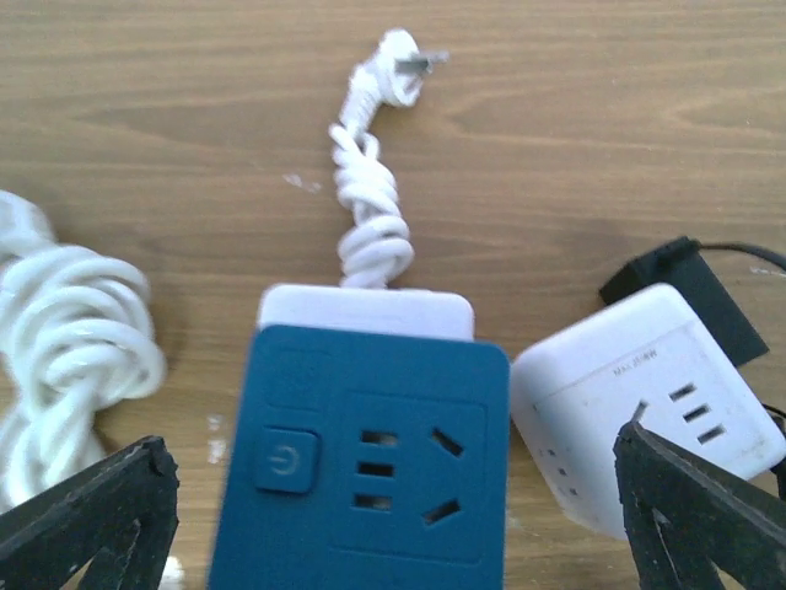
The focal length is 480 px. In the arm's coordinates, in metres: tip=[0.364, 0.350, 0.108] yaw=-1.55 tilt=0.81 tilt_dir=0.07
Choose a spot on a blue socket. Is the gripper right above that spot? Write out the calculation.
Blue socket: at (362, 467)
Going straight down, the gripper lands at: (398, 462)
Error right in the image ≈ -0.007 m
Error up in the image ≈ -0.001 m
Image right, in the arm's axes = (cos(yaw), sin(yaw)) = (cos(-1.55), sin(-1.55)) = (0.021, -1.000)
Image up, in the arm's axes = (-sin(yaw), cos(yaw)) = (1.000, 0.021)
Move = error right × image right + error up × image up = -0.007 × (0.021, -1.000) + (-0.001) × (1.000, 0.021) = (-0.001, 0.007) m
New position = tip + move = (0.364, 0.350) + (-0.001, 0.007) = (0.363, 0.357) m
Length of the move = √((-0.001)² + 0.007²) = 0.007 m
Lined up (within 0.02 m)? 0.007 < 0.02, so yes
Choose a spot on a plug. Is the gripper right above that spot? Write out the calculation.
Plug: at (399, 55)
Going straight down, the gripper lands at: (398, 462)
Error right in the image ≈ 0.000 m
Error up in the image ≈ 0.178 m
Image right, in the arm's axes = (cos(yaw), sin(yaw)) = (cos(-1.55), sin(-1.55)) = (0.021, -1.000)
Image up, in the arm's axes = (-sin(yaw), cos(yaw)) = (1.000, 0.021)
Move = error right × image right + error up × image up = 0.000 × (0.021, -1.000) + 0.178 × (1.000, 0.021) = (0.178, 0.004) m
New position = tip + move = (0.364, 0.350) + (0.178, 0.004) = (0.542, 0.354) m
Length of the move = √(0.178² + 0.004²) = 0.178 m
Lined up (within 0.02 m)? 0.178 ≥ 0.02, so no
